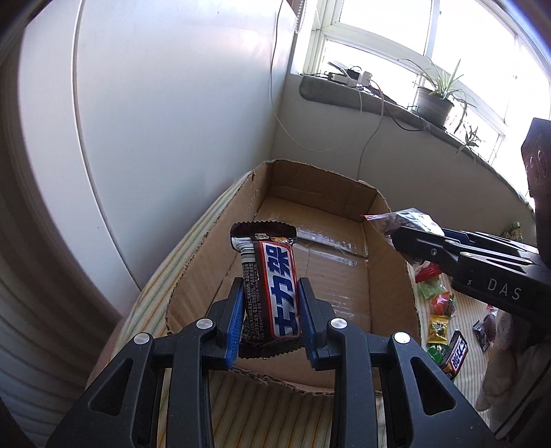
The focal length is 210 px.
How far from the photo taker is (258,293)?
4.03 inches

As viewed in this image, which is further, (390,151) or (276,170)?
(390,151)

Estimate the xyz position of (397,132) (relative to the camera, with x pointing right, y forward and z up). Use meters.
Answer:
(0.387, 0.519, 0.297)

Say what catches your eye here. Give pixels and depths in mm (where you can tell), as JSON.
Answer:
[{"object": "cardboard box", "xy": [393, 276], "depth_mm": 178}, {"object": "chocolate bar", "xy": [272, 293], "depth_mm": 103}, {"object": "clear snack packet", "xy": [403, 221]}, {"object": "potted plant", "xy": [436, 100]}, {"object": "striped cloth", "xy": [193, 248]}]

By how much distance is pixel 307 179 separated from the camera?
0.292 meters

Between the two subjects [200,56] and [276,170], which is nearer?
[200,56]

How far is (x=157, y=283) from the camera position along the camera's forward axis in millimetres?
177

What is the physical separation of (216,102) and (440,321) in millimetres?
401

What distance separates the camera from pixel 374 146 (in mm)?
570

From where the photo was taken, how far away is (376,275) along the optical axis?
211 mm

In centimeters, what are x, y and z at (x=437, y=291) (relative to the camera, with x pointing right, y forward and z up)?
(22.3, 21.1, -8.4)

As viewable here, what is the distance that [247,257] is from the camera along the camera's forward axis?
112 millimetres

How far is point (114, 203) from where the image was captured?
0.132 metres

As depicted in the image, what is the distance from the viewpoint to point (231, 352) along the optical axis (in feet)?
0.220

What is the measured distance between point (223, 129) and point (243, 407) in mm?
335

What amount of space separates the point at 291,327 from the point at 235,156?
352 millimetres

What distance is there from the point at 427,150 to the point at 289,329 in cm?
71.8
